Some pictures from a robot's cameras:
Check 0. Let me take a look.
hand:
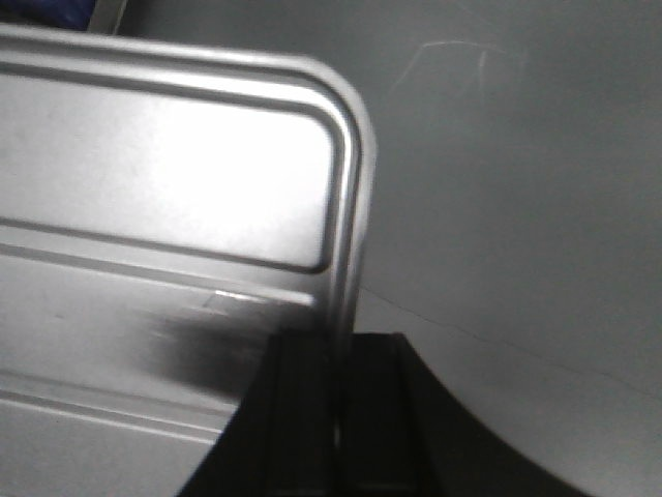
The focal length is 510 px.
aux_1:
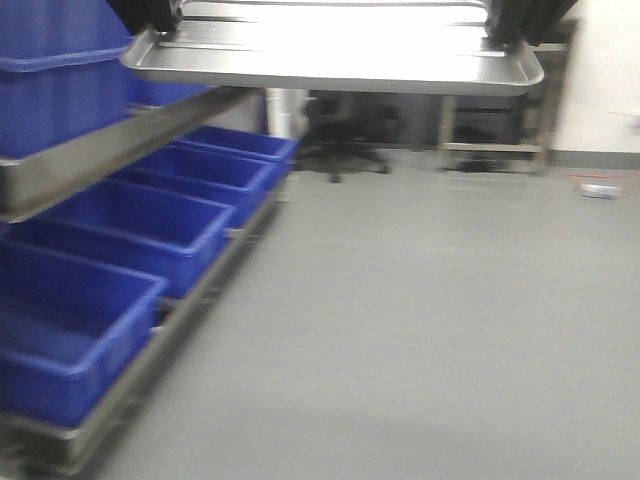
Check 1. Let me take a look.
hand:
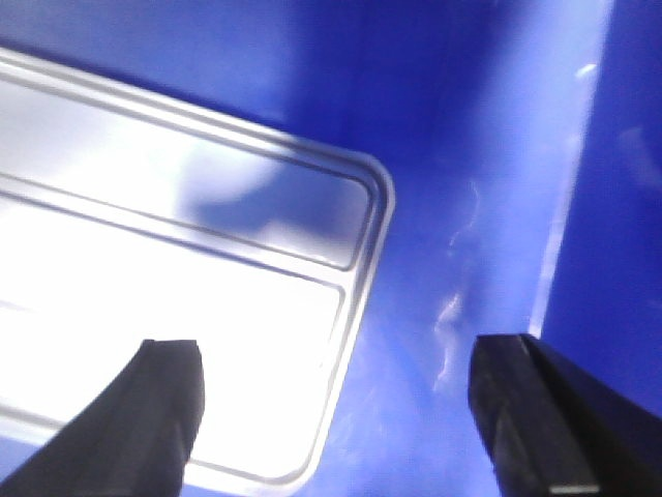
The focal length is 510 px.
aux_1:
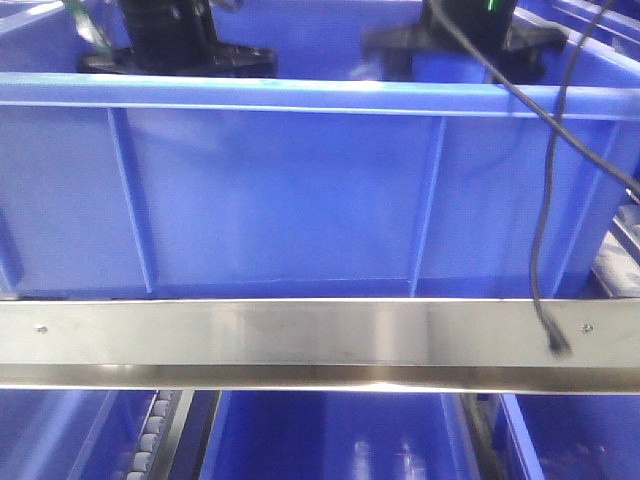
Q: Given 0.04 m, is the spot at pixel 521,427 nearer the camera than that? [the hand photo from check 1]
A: No
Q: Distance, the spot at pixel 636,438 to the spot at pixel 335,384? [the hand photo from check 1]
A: Roughly 0.150 m
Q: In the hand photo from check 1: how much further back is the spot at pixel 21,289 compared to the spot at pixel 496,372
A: Roughly 0.129 m
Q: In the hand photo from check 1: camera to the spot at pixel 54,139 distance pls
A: Roughly 0.236 m
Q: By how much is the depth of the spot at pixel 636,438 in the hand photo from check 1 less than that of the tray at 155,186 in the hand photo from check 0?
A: 0.050 m
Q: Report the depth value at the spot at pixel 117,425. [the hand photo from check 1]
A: Roughly 0.081 m
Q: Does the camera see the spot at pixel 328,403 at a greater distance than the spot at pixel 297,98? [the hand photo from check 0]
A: No
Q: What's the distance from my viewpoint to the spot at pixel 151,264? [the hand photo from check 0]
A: Roughly 0.124 m
